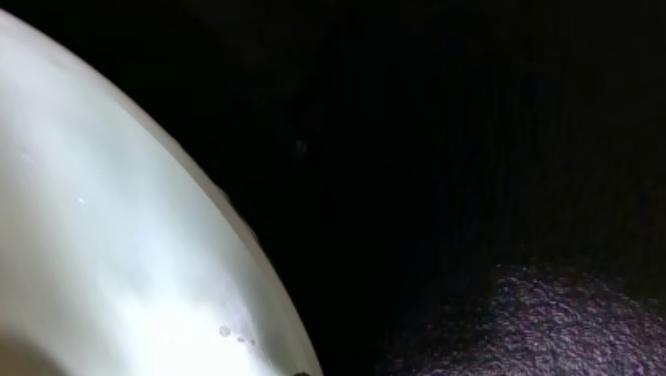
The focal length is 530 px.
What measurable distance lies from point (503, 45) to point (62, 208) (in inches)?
3.29

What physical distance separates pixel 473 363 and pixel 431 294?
0.051ft

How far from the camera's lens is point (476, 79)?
0.281ft

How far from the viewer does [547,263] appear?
90mm

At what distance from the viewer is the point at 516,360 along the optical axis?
0.309 feet

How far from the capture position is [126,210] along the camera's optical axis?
94 millimetres

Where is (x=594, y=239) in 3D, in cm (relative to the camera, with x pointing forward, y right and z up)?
(8.8, 4.3, -0.9)

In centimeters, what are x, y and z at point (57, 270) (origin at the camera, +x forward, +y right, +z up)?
(10.1, -5.5, -1.6)

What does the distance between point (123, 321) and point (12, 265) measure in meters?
0.03

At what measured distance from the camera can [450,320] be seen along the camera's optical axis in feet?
0.31

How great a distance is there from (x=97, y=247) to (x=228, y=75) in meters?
0.04

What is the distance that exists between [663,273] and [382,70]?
0.06 m

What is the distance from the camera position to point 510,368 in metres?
0.10

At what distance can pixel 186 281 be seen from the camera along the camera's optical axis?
94 millimetres

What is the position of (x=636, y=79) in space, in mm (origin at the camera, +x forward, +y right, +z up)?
(82, 46, 16)

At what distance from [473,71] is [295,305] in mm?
51

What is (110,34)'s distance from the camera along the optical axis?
0.310 ft

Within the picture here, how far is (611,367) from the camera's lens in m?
0.09
